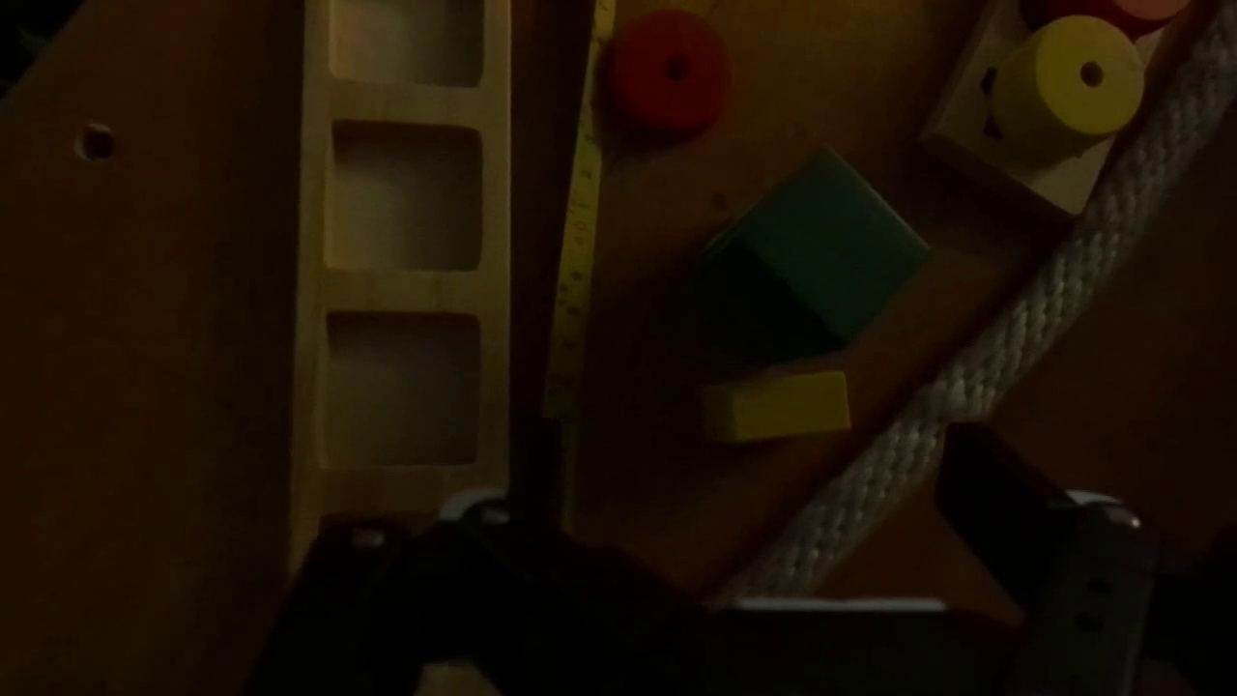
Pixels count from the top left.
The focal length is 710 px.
Can you estimate how wide the yellow block at [778, 405] actually is? Tell me briefly.
Answer:
Roughly 0.016 m.
Seen from the camera, which is farther off, the green block at [820, 252] or the measuring tape? Tell me briefly.
Answer:
The measuring tape lies farther out.
distance the table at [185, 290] and the yellow block at [778, 405]
Tell me briefly.
Answer:
I get 0.159 m.
Quick check: how far is the measuring tape at [574, 242] from the green block at [820, 252]? Tell me briefly.
Answer:
Just about 0.076 m.
Length of the yellow block at [778, 405]? Tell me briefly.
Answer:
close to 0.039 m
